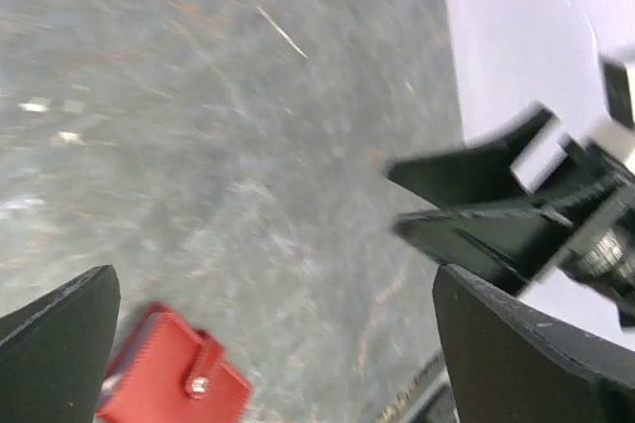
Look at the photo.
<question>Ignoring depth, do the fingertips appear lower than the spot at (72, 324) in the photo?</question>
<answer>no</answer>
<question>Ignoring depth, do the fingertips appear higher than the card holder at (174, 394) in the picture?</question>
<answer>yes</answer>
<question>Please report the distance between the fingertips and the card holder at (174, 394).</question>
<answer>about 0.227 metres</answer>
